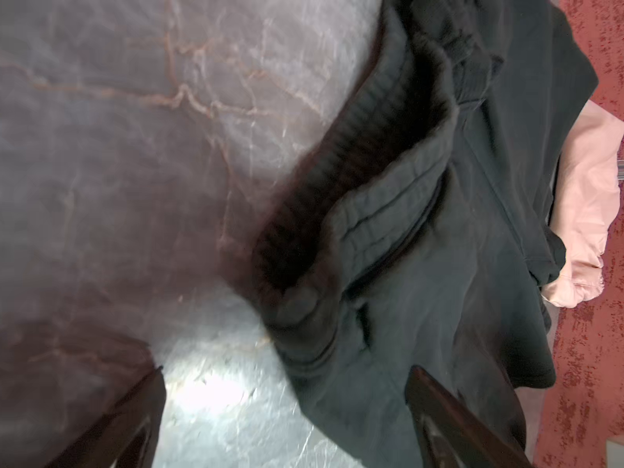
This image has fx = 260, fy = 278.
larger camera distance the point at (139, 400) or the point at (594, 119) - the point at (594, 119)
range to the point at (250, 140) - 11.2 cm
closest to lens, the point at (5, 52) or the point at (541, 368) - the point at (5, 52)
distance from camera to the point at (226, 316) - 11.1 cm
the point at (593, 39) observed depth - 49.2 cm
straight-line distance the point at (250, 140) to the point at (226, 316) - 7.2 cm
spatial distance the point at (593, 39) to the point at (139, 400) - 75.5 cm
